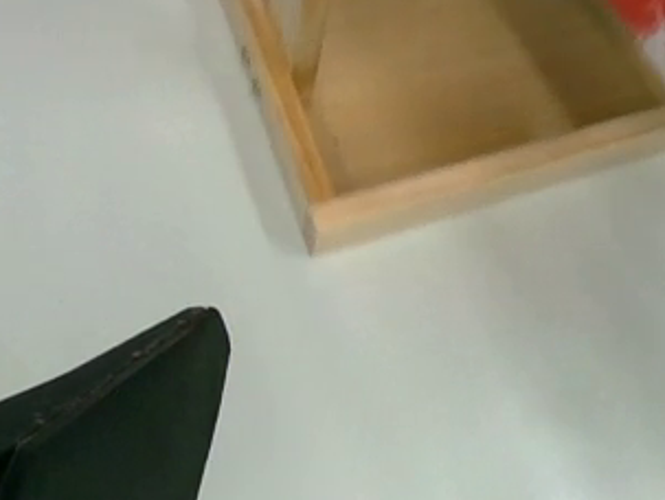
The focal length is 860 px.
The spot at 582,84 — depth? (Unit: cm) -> 59 cm.
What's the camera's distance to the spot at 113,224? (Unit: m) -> 0.53 m.
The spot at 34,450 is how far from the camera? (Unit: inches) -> 4 in.
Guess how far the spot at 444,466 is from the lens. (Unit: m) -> 0.50 m.
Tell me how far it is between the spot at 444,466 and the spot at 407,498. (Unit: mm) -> 28 mm.
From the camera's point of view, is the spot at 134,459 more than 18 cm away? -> No.
